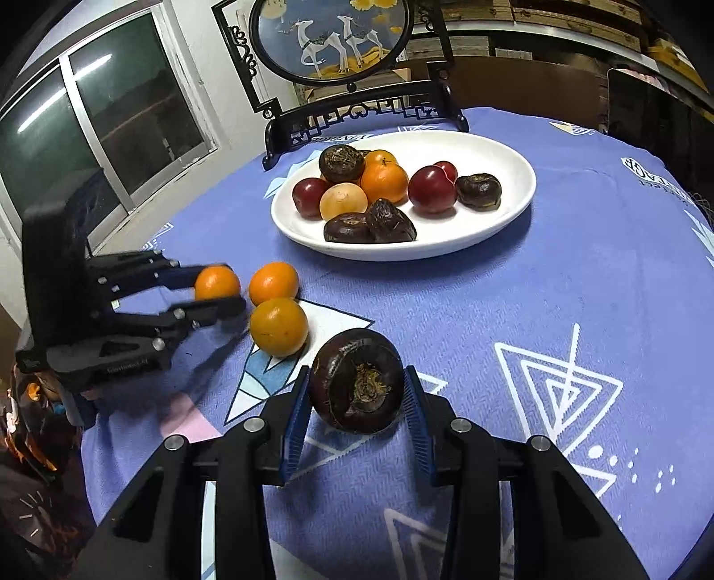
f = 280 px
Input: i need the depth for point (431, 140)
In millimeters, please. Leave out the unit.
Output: 300
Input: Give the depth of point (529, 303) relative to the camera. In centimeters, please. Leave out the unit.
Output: 14.9
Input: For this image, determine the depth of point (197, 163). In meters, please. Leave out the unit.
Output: 1.072
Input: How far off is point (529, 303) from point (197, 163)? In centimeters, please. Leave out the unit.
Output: 147.5
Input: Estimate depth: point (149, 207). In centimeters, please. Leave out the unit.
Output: 94.0
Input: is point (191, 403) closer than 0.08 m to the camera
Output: no
